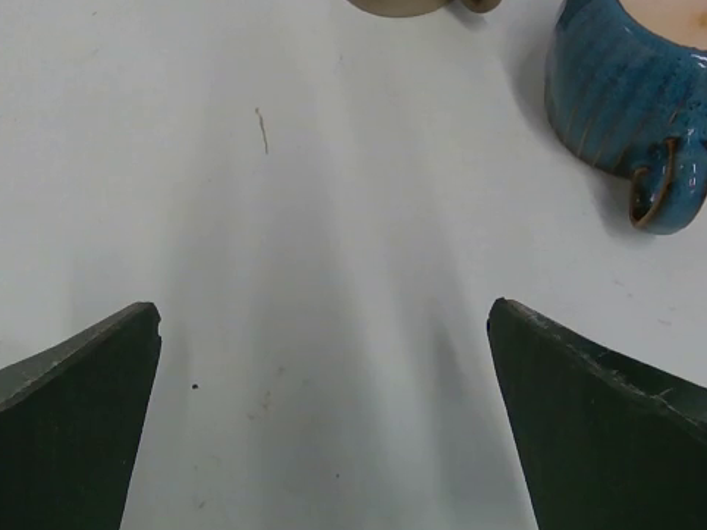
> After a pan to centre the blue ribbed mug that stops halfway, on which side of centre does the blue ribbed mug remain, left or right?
right
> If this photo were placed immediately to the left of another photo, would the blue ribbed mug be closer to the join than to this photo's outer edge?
yes
